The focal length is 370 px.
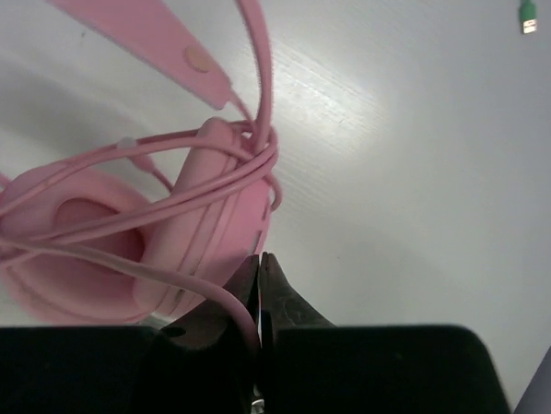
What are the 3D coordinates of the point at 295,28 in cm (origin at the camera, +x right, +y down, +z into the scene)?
(1.9, -17.3, 35.4)

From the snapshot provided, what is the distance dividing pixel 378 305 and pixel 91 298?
13.47 inches

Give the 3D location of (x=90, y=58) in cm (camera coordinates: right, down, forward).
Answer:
(-16.1, -13.0, 31.7)

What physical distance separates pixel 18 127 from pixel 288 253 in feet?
0.902

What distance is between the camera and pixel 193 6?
0.330 m

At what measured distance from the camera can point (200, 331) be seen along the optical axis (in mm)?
72

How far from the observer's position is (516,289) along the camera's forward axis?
1.544 feet

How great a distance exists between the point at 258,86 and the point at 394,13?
163 mm

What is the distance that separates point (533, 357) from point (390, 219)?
1.030ft

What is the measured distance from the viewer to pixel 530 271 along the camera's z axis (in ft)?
1.545

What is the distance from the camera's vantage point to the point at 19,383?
0.098 ft

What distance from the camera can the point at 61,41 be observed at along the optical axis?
31.0 centimetres

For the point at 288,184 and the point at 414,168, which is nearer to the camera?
the point at 288,184

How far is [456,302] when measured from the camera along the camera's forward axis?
45.1cm

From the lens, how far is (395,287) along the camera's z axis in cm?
42.6

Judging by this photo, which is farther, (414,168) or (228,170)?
(414,168)

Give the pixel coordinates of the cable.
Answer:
[198,288]

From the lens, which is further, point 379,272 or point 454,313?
point 454,313
